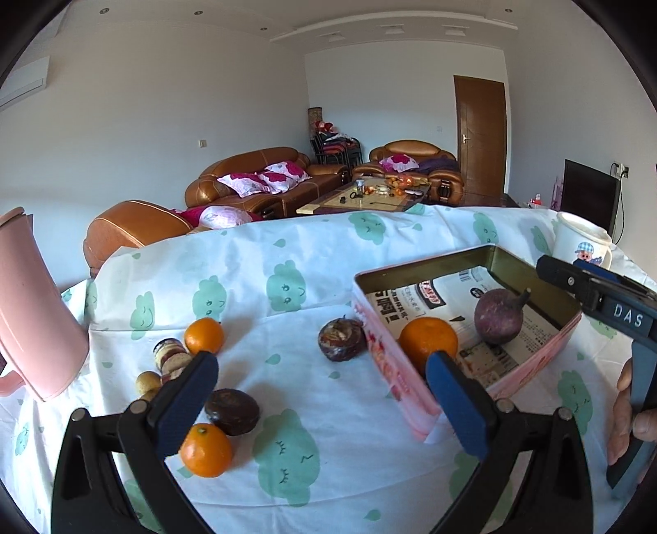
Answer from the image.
Question: In this picture, how far from the camera is point 192,413? No need to be exact.
Answer: Approximately 3 in

Question: Point 382,476 and point 410,89: which of them is farther from the lens?
Answer: Point 410,89

Question: Find the depth of point 234,177. No need to be exact.
Answer: Approximately 87 in

